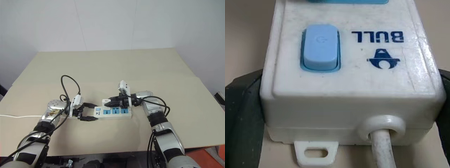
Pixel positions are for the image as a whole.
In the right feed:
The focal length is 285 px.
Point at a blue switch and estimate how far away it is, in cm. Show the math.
Location: (320, 46)
Edge pixels: (301, 48), (340, 48)
Size in pixels = 340 - 301 = 39 px
Real size ≈ 1.2 cm
Depth = focal length × real size / size in pixels = 285 × 1.2 / 39 = 8.8 cm
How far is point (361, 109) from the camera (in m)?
0.087
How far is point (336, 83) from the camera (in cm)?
8.6
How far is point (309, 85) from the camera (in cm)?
8.5
